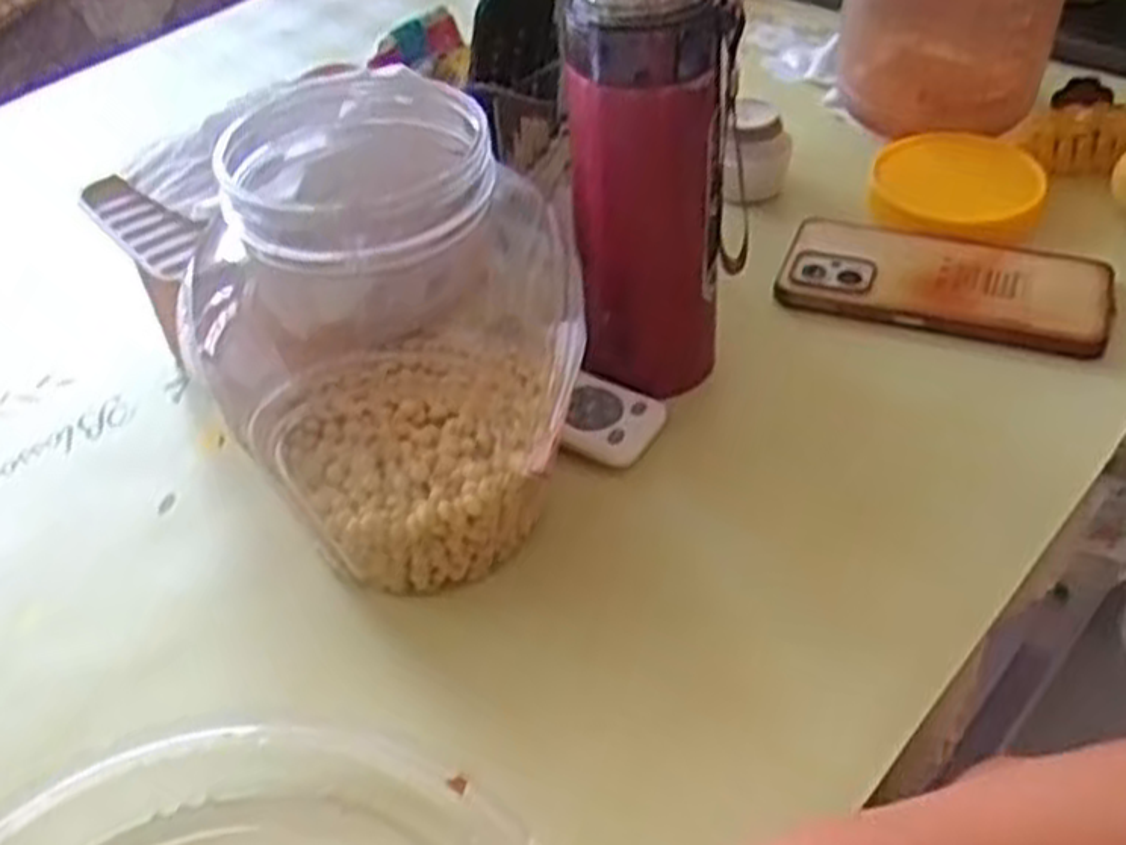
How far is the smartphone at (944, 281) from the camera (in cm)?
58.8
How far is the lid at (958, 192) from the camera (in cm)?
63.2
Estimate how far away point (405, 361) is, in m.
0.382
